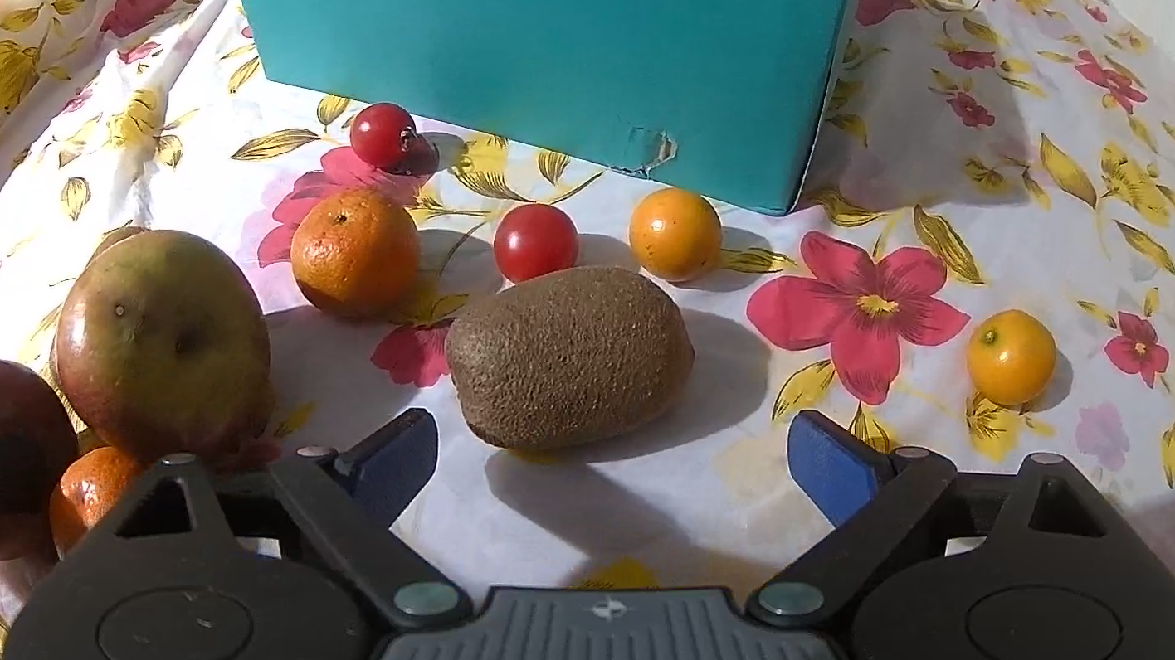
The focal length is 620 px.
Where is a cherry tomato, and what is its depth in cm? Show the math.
Position in the image: (533, 240)
Edges: (494, 251), (575, 227)
Size in pixels = sqrt((575 - 494)^2 + (251 - 227)^2) = 84 px
Physical size: about 2.8 cm
Depth = focal length * physical size / size in pixels = 620 * 2.8 / 84 = 20.7 cm
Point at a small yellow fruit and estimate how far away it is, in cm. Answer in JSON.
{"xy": [1013, 352], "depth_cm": 16.8}
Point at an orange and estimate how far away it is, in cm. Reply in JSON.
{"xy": [353, 247], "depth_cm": 18.1}
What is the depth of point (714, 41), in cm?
18.8
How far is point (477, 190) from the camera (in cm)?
24.1
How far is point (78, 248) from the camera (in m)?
0.219
